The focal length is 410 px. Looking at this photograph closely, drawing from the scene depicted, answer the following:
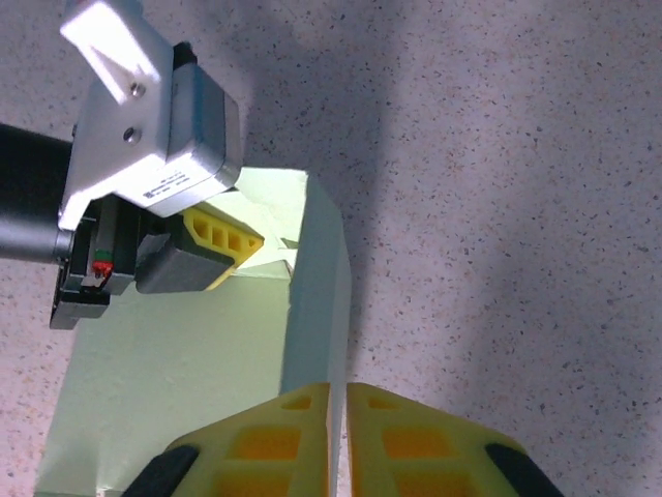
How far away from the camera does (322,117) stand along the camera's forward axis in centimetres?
29.9

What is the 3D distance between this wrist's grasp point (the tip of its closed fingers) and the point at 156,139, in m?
0.094

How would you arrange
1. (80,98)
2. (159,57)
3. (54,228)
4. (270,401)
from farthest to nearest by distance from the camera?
(80,98) → (54,228) → (159,57) → (270,401)

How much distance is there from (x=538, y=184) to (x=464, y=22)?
13.7 cm

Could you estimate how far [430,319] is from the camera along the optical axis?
273mm

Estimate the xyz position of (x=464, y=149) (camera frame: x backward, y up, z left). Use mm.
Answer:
(-291, 74, -95)

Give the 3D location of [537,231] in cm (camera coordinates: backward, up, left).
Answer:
(-28.0, 1.5, -14.2)

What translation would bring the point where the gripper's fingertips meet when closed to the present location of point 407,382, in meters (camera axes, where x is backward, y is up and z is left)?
(-0.175, -0.051, -0.048)

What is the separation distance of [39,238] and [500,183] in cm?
27.1

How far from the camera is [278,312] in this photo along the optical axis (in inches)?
10.84

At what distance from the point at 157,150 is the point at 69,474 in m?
0.237

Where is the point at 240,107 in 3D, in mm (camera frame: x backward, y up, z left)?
(-302, 109, 69)

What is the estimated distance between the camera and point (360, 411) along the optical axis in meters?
0.074

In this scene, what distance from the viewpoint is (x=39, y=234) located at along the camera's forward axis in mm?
162

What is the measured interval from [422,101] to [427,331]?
0.545 ft

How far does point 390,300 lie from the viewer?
0.276m

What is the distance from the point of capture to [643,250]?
275 millimetres

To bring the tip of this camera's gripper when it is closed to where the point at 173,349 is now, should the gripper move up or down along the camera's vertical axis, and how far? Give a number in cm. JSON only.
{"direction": "down", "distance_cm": 3.0}

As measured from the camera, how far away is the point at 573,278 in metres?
0.274

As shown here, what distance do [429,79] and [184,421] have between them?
0.964 feet

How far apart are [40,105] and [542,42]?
1.265 feet

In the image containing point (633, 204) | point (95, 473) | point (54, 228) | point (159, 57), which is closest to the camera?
point (159, 57)

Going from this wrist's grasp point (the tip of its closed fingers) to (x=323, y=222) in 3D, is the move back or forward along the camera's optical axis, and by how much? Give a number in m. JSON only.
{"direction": "forward", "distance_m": 0.085}

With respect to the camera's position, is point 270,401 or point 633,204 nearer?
point 270,401

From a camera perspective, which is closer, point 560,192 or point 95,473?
point 95,473

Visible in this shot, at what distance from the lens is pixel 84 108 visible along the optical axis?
5.98 inches
